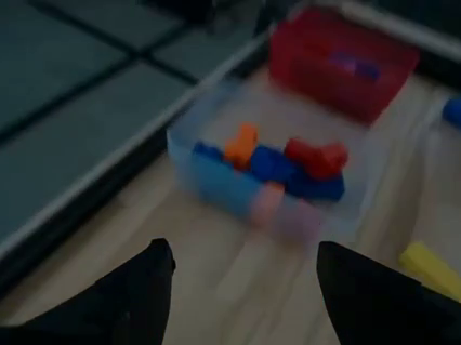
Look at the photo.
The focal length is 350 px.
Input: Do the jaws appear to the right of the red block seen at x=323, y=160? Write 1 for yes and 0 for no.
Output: 0
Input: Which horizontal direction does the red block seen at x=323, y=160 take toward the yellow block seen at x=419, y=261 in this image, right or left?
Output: Right.
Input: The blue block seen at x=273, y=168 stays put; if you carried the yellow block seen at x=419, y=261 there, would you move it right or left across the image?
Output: Left.
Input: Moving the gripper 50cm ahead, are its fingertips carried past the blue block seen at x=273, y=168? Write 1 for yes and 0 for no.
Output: 1
